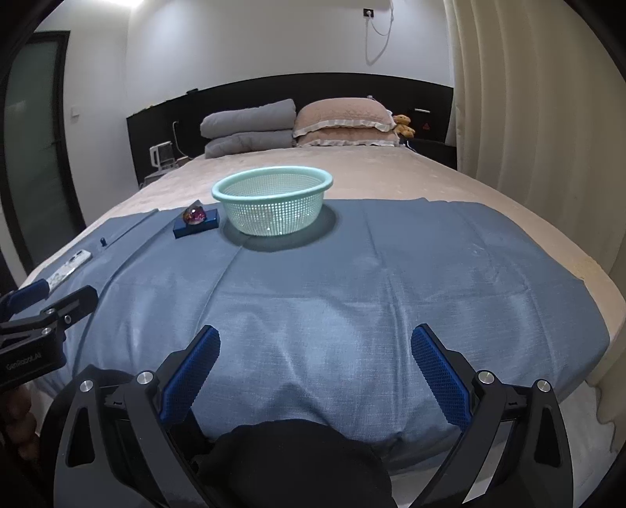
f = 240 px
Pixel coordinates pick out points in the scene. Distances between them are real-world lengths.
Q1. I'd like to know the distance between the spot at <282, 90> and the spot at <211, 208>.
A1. 5.2 ft

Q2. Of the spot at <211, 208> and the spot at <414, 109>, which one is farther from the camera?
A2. the spot at <414, 109>

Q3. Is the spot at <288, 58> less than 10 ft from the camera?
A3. yep

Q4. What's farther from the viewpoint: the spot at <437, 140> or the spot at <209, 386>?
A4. the spot at <437, 140>

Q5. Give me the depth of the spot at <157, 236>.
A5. 1.3 ft

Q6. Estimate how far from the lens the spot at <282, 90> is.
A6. 5.0 ft

